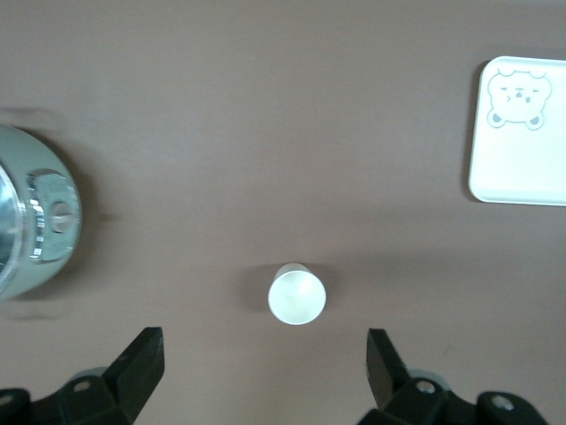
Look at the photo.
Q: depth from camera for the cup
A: ~18.4 inches.
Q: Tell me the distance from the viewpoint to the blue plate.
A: I can't tell, because I don't see any blue plate.
